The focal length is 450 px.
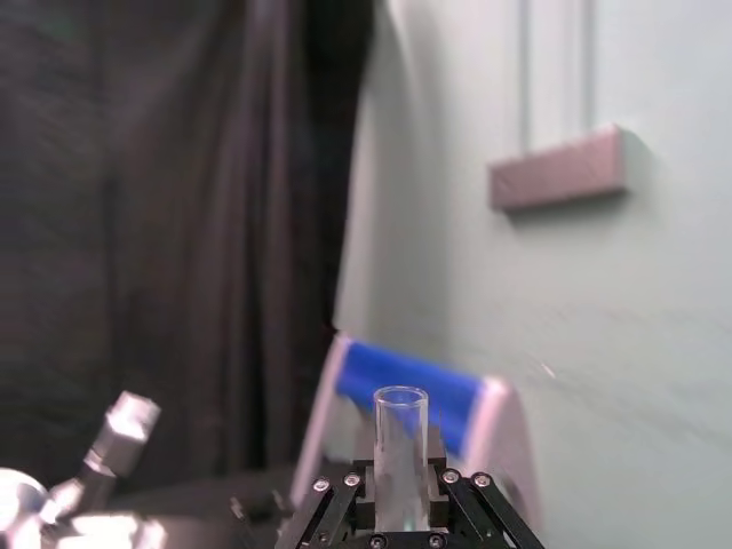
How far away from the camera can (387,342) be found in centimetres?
128.1

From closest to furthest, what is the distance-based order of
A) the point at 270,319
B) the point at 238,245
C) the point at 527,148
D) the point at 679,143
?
the point at 679,143 < the point at 527,148 < the point at 270,319 < the point at 238,245

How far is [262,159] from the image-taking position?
1.051m

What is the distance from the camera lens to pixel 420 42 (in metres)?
1.132

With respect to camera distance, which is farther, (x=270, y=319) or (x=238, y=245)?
(x=238, y=245)

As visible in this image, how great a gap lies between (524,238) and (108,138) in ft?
3.350

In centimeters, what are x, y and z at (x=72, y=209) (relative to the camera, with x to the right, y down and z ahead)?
(-73.5, -17.8, 110.2)

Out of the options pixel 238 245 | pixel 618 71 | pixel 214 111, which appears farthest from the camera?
pixel 214 111

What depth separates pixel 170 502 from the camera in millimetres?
687

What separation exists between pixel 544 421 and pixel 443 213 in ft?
1.650

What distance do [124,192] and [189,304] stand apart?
325 mm

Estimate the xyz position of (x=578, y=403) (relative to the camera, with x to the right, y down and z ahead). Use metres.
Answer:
(0.340, 0.199, 0.734)

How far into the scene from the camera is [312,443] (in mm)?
596

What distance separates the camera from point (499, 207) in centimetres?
83.8

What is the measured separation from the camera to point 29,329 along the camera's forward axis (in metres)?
1.086

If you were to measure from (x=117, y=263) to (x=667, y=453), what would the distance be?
1203mm

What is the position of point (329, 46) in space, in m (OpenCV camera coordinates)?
(-0.109, -0.632, 1.202)

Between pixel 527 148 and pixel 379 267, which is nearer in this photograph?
pixel 527 148

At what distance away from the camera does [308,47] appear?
3.700 ft

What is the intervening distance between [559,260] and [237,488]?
26.04 inches

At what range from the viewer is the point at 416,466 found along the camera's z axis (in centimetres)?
14.6

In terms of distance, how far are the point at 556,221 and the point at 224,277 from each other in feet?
2.590

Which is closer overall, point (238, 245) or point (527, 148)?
point (527, 148)
